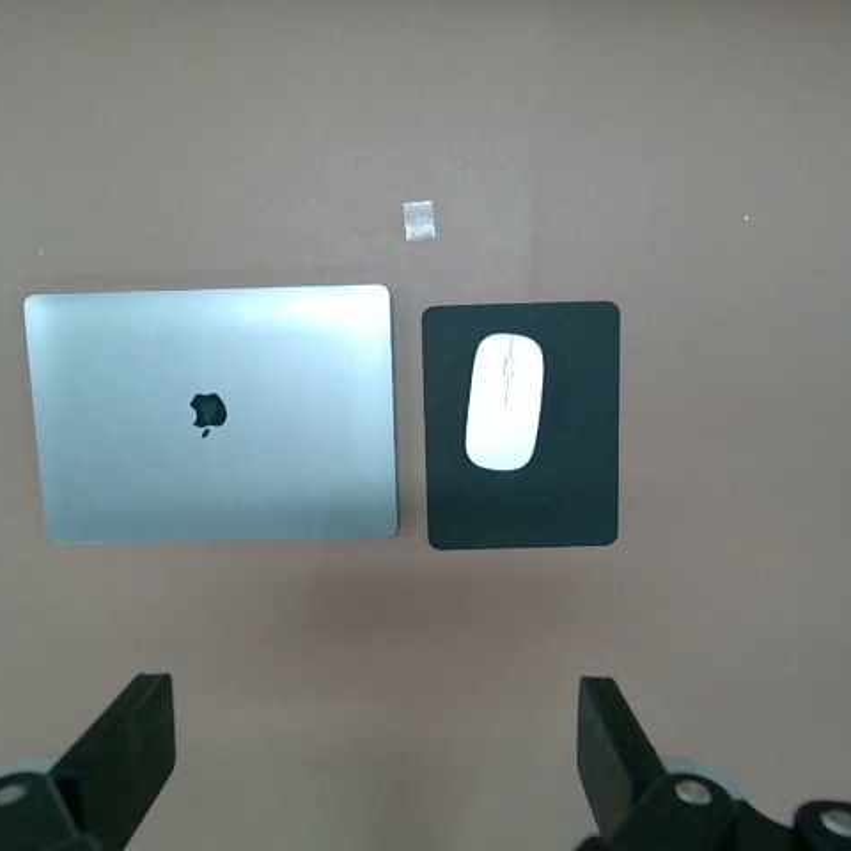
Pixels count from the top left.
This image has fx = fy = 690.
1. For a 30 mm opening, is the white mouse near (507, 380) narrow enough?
nope
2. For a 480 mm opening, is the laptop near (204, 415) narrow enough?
yep
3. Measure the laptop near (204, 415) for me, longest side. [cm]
I'd put the laptop near (204, 415) at 30.1 cm.
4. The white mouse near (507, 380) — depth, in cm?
The camera is 57.0 cm from the white mouse near (507, 380).
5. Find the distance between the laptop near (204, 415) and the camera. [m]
Looks like 0.569 m.
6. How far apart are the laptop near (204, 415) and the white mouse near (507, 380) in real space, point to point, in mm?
Roughly 253 mm in a straight line.
